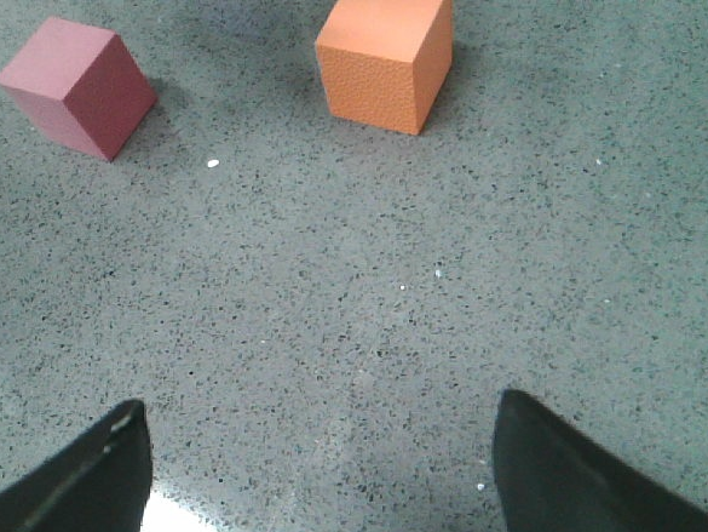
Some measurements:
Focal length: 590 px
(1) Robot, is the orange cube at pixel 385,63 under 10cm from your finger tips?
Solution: no
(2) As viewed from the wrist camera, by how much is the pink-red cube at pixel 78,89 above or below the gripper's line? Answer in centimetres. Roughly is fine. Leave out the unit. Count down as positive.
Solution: -5
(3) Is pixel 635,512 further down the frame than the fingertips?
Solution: yes
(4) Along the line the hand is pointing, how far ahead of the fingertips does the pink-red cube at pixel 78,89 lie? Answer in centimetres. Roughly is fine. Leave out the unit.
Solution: 28
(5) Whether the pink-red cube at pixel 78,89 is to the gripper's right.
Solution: no
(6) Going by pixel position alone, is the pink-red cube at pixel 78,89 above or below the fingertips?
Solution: above
